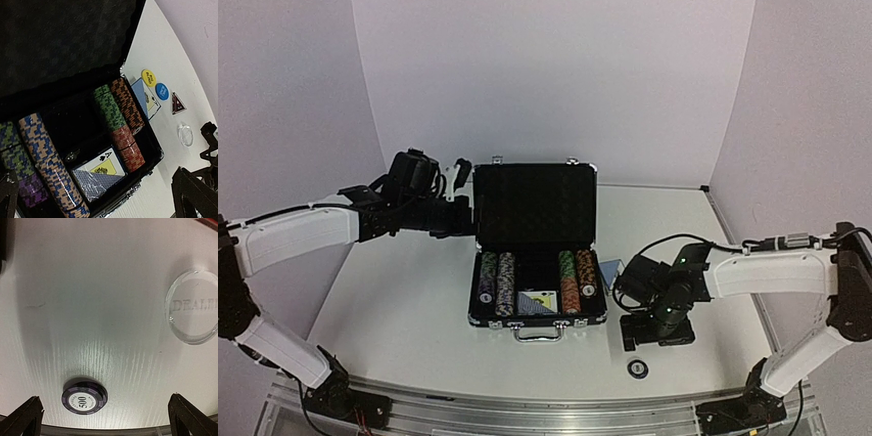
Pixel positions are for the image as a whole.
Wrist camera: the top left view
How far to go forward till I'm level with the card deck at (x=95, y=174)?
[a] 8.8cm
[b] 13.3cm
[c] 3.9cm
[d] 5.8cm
[b]
